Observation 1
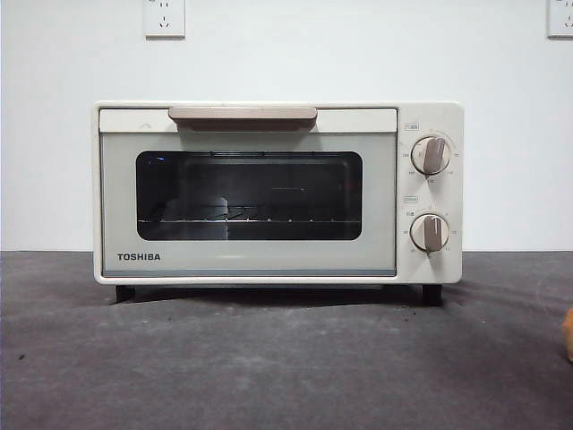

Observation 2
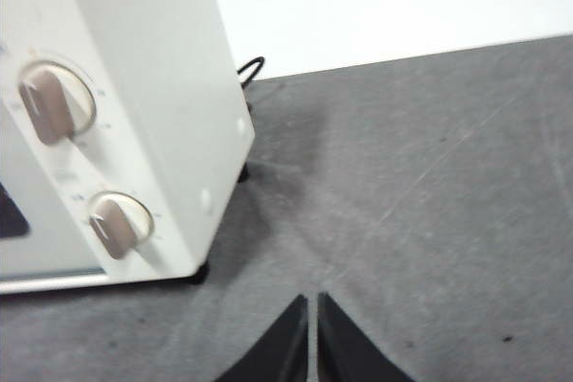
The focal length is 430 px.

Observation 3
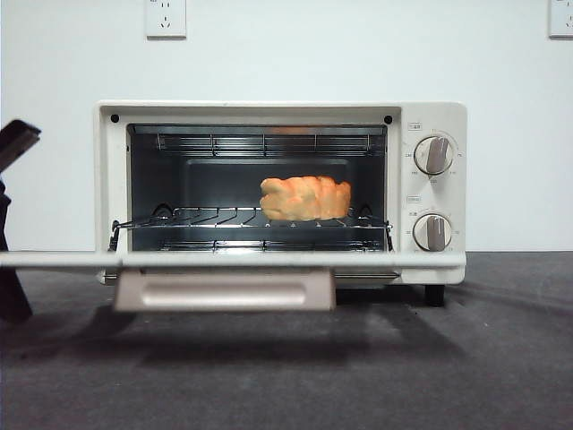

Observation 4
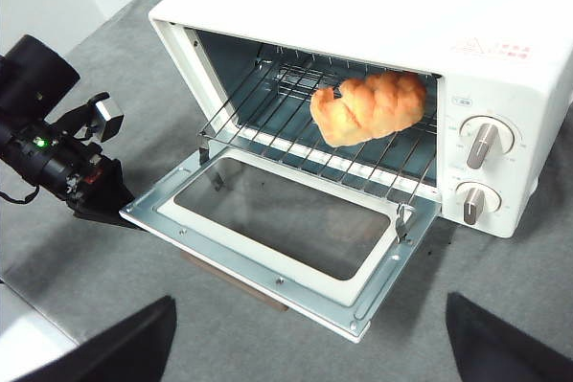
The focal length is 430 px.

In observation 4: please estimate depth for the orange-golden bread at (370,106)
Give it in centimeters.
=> ~38.7cm
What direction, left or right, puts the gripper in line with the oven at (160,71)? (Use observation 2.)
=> left
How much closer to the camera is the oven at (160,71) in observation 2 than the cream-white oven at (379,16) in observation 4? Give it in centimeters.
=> 7.5cm
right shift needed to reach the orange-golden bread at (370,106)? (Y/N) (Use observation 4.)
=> Y
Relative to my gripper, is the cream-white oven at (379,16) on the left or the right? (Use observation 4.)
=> right
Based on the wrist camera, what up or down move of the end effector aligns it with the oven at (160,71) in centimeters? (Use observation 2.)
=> up 5.2cm
